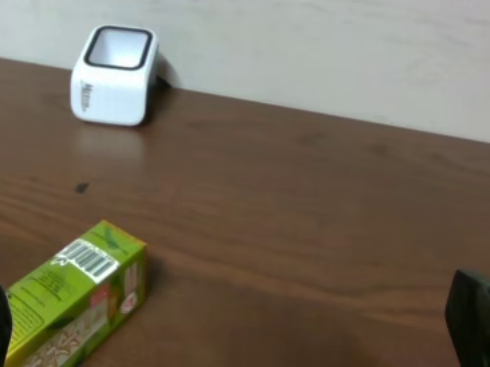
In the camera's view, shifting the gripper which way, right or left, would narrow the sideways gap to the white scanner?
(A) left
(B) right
A
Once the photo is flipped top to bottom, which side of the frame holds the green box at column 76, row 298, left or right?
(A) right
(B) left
B
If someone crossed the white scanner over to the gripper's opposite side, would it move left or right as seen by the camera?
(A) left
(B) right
B
